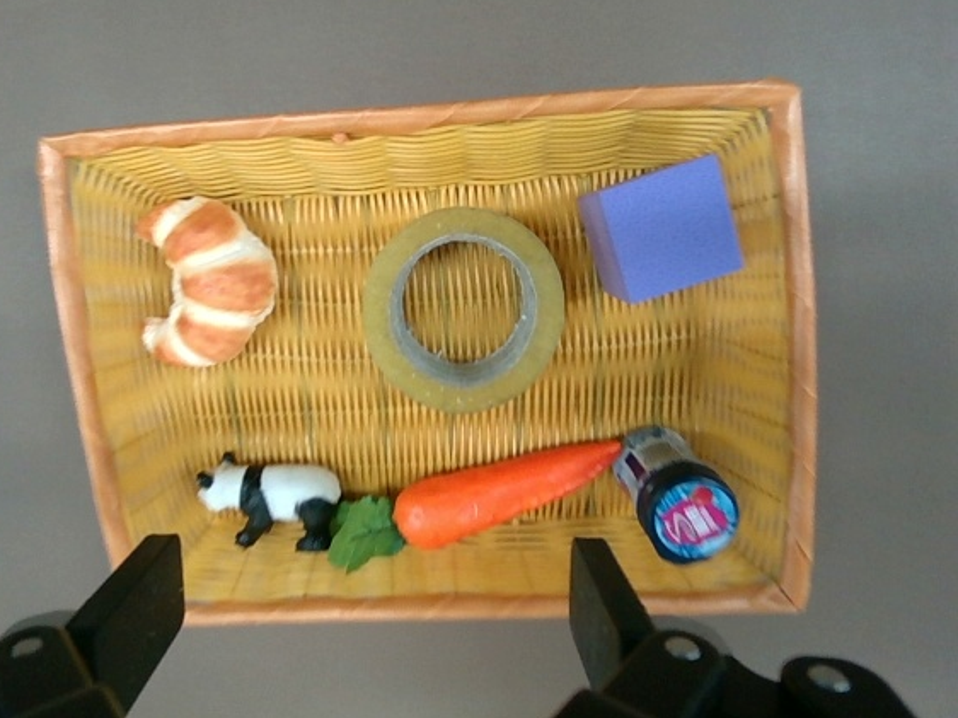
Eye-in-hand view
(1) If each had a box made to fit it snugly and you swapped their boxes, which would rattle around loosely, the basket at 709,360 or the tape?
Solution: the tape
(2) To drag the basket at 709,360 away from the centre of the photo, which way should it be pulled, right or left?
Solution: right
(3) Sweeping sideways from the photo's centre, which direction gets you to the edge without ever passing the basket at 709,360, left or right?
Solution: left
